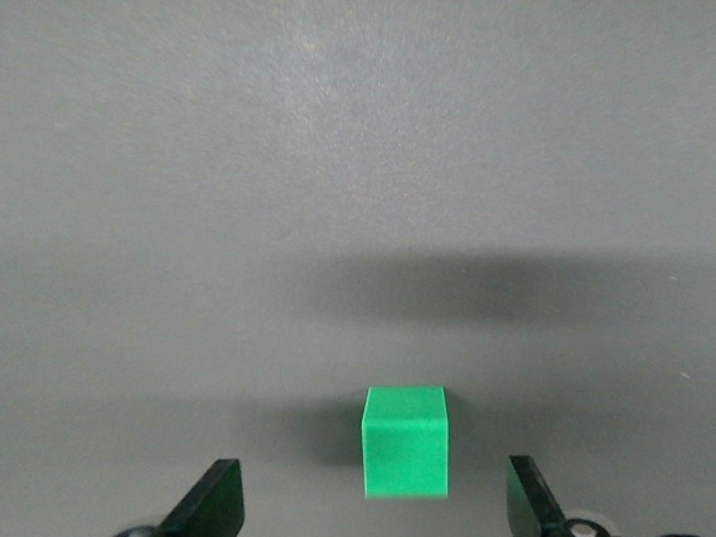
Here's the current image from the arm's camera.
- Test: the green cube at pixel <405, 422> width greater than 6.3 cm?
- No.
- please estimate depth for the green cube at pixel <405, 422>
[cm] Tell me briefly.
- Looks like 19.2 cm.
